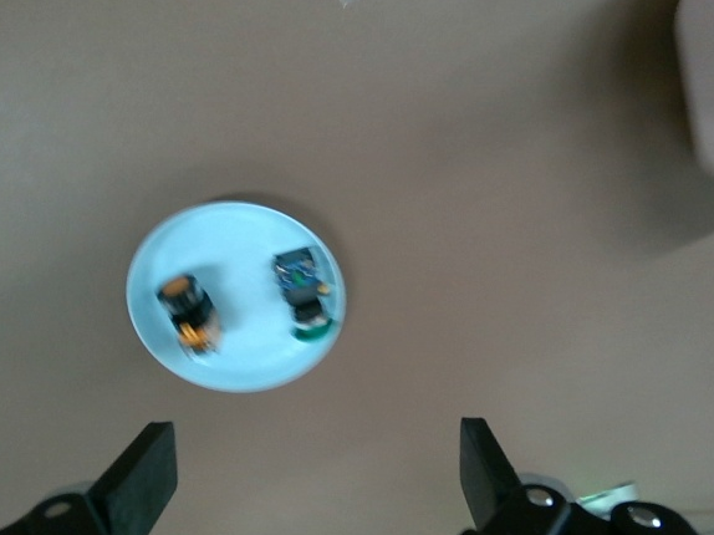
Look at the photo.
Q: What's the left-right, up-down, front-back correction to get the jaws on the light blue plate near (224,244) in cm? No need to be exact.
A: left: 10, up: 4, forward: 26
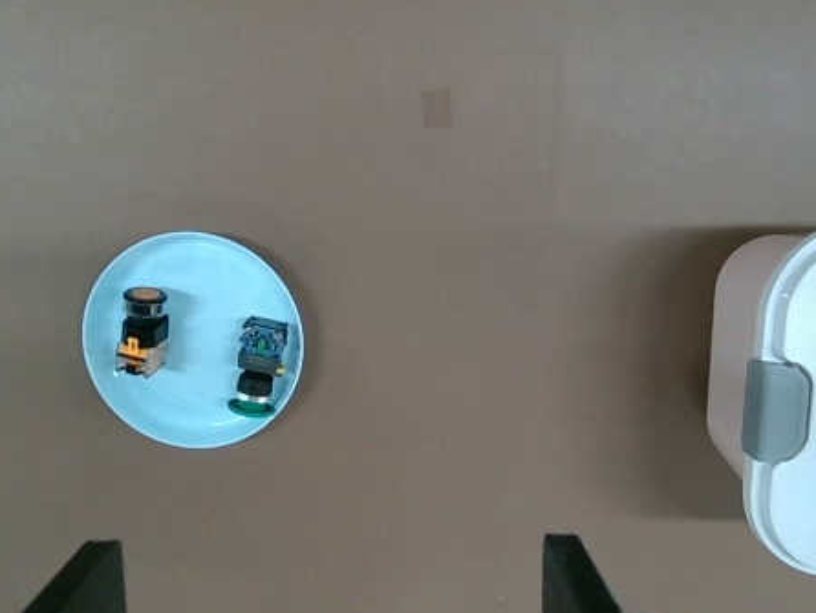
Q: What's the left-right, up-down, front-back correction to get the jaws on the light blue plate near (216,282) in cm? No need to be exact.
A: left: 13, up: 2, forward: 43
